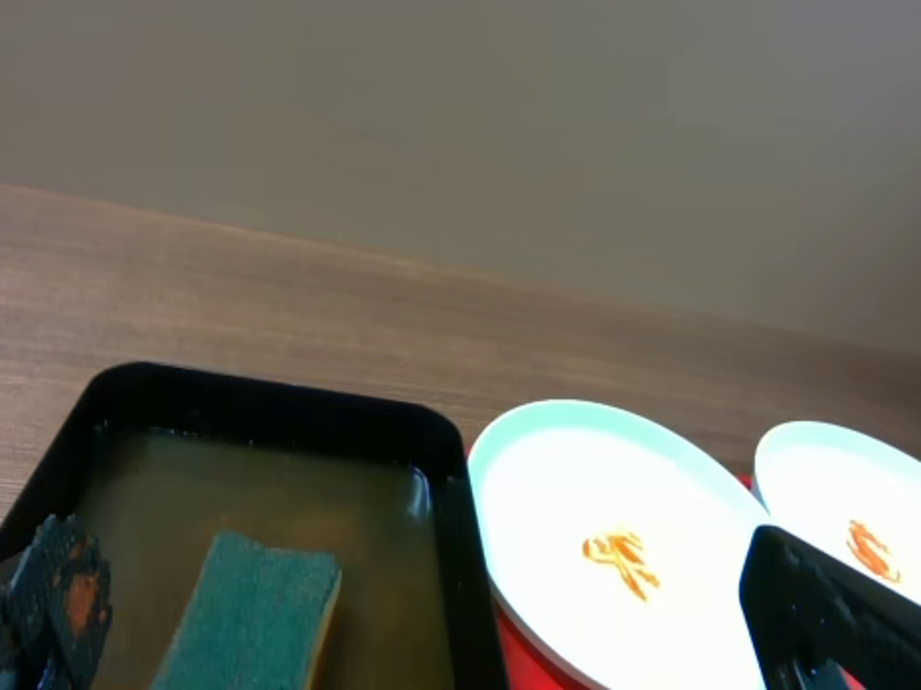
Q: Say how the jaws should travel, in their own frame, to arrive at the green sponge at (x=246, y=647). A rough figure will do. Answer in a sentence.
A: I can touch the green sponge at (x=246, y=647) with my fingertips by moving 6 cm to the left, 12 cm down and 8 cm forward.
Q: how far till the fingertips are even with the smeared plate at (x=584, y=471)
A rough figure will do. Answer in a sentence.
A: Ignoring sideways offset, the smeared plate at (x=584, y=471) is ahead of the fingertips along the gripper's pointing direction by 23 cm.
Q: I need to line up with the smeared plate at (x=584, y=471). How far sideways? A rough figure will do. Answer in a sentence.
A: Laterally, the smeared plate at (x=584, y=471) lies away from the gripper tips by 9 cm to the right.
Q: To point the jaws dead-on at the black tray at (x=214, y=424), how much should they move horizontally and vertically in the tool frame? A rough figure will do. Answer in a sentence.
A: To line the gripper up with the black tray at (x=214, y=424) in its own frame, it should move 11 cm to the left and 12 cm down.
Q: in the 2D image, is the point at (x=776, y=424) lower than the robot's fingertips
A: No.
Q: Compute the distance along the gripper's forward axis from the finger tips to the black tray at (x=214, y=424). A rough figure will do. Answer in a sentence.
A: To be level with the black tray at (x=214, y=424), the gripper must still advance 21 cm.
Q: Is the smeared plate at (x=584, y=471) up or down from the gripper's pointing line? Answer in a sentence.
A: For pointing at the smeared plate at (x=584, y=471), the required vertical shift in the gripper's own frame is down.
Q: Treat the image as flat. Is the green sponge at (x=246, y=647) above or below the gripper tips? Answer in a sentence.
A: The green sponge at (x=246, y=647) appears below the gripper tips in the image.
